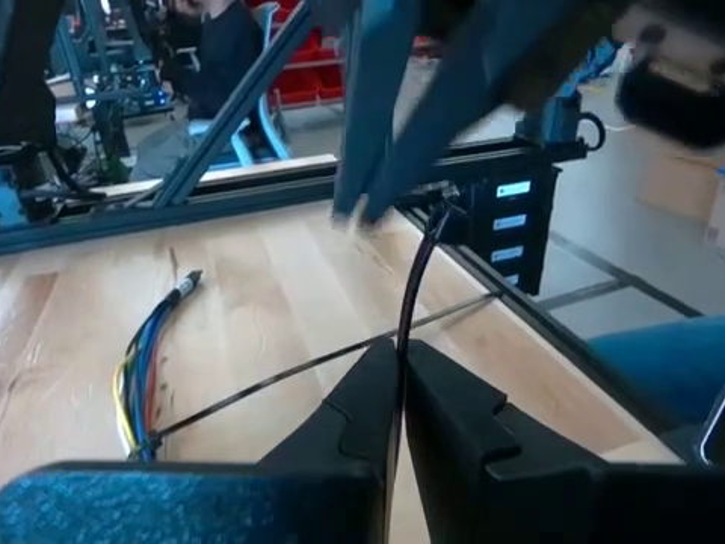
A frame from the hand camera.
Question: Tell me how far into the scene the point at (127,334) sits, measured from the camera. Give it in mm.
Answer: around 331 mm

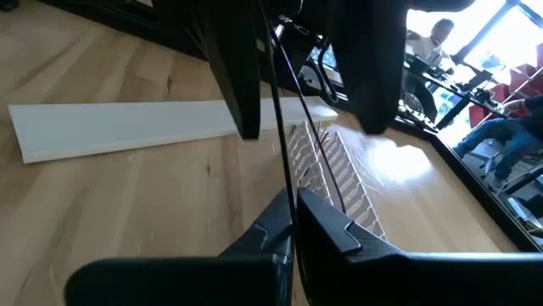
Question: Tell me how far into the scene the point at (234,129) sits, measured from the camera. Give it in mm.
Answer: around 305 mm

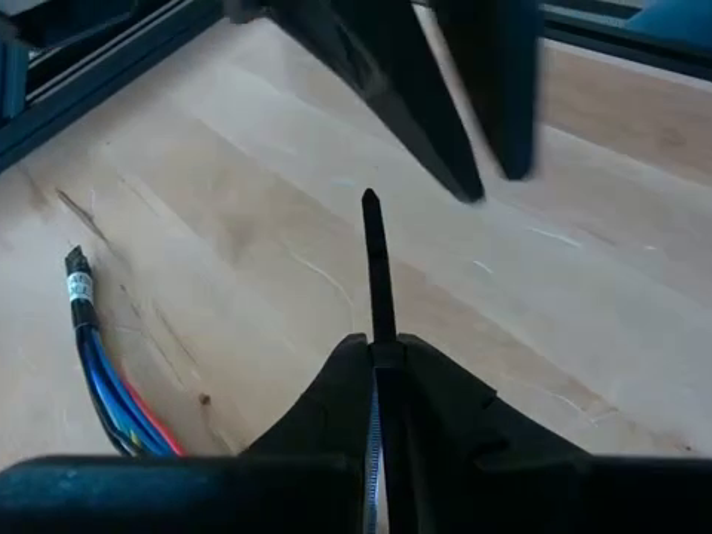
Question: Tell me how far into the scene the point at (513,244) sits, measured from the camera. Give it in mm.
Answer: around 175 mm

